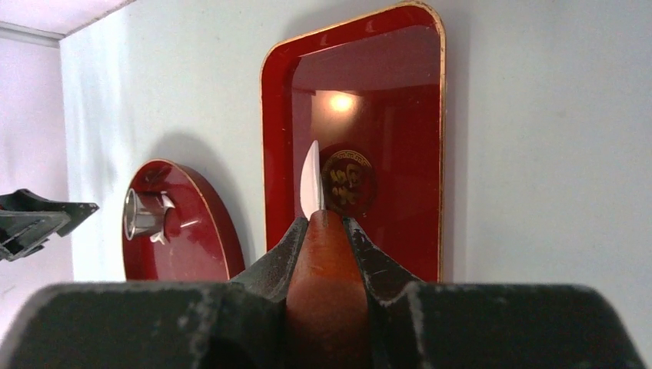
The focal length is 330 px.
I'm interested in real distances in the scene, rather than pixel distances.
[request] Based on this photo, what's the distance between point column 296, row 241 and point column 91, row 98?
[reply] 73.4 cm
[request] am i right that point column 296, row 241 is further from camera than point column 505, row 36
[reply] No
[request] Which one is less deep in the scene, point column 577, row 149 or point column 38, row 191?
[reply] That's point column 577, row 149.
